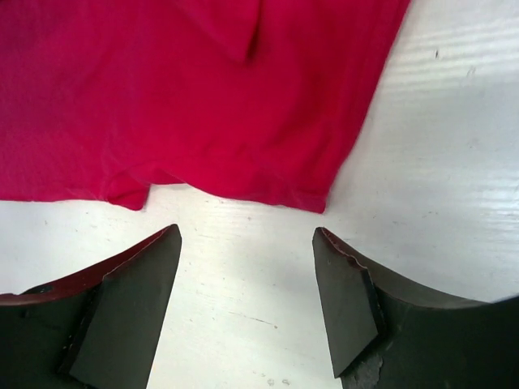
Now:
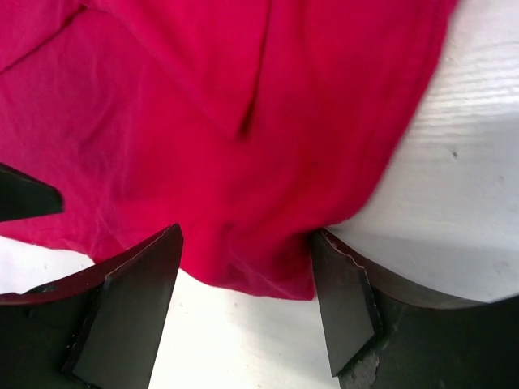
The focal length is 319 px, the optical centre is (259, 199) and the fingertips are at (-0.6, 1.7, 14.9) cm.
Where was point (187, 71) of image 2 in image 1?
[194, 2]
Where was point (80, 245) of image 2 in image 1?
[87, 191]
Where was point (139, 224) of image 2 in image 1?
[152, 156]
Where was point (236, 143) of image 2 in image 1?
[243, 67]
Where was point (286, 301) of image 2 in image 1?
[299, 212]
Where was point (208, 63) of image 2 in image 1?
out of view
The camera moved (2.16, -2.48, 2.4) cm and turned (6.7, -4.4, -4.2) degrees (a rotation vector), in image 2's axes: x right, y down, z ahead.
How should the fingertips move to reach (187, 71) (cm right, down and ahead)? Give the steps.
Match in image 1: (194, 2)
Lens distortion: small
Corrected for the turn = (194, 2) rotated by (-6.7, 4.4, 4.2) degrees = (235, 49)
Shift in x = 235 − 187 = 48 px
Pixels from centre = 235 − 259 = -24 px
Depth = (focal length × move right − pixels from centre × move ahead) / shift = (319 × 2.16 − (-24) × 2.4) / 48 = (689.04 − (-57.6)) / 48 = 746.64 / 48 = 15.6 cm
Right of the camera = (x − centre x) × depth / focal length = (187 − 259) × 15.6 / 319 = -3.5 cm
Down from the camera = (y − centre y) × depth / focal length = (71 − 199) × 15.6 / 319 = -6.3 cm
From the fingertips = (right, down, depth) − fingertips = (-3.5, -6.3, 15.6) − (-0.6, 1.7, 14.9) = (-2.9, -8.0, 0.7) cm
Between the fingers? no
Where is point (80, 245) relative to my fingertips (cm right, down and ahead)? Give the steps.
Match in image 1: (87, 191)
Lens distortion: small
Corrected for the turn = (87, 191) rotated by (-6.7, 4.4, 4.2) degrees = (117, 217)
Shift in x = 117 − 80 = 37 px
Pixels from centre = 117 − 259 = -142 px
Depth = (focal length × move right − pixels from centre × move ahead) / shift = (319 × 2.16 − (-142) × 2.4) / 37 = (689.04 − (-340.8)) / 37 = 1029.84 / 37 = 27.8 cm
Right of the camera ≈ -15.8 cm
Down from the camera ≈ 4.1 cm
From the fingertips = (right, down, depth) − fingertips = (-15.8, 4.1, 27.8) − (-0.6, 1.7, 14.9) = (-15.2, 2.4, 12.9) cm
Between the fingers? no
